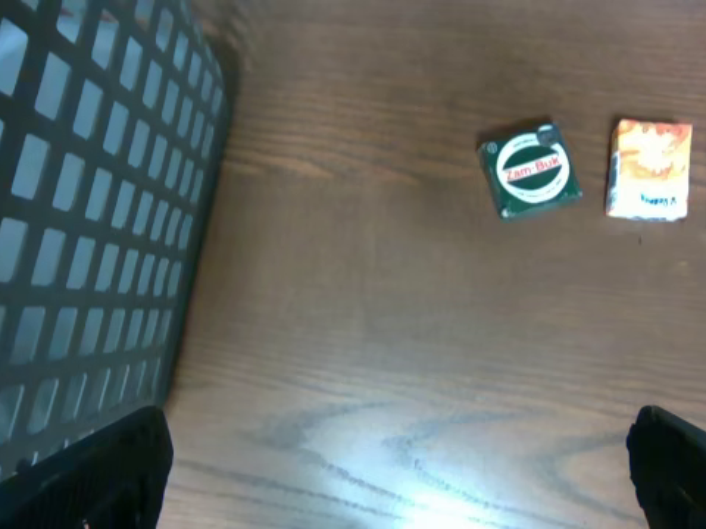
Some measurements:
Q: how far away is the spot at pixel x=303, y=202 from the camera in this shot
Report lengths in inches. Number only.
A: 16
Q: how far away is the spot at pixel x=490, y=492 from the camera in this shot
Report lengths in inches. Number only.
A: 14
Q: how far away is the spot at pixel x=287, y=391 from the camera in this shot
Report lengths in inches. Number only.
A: 16
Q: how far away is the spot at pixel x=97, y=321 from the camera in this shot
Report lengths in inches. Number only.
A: 11
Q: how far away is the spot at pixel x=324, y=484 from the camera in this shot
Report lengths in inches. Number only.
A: 15
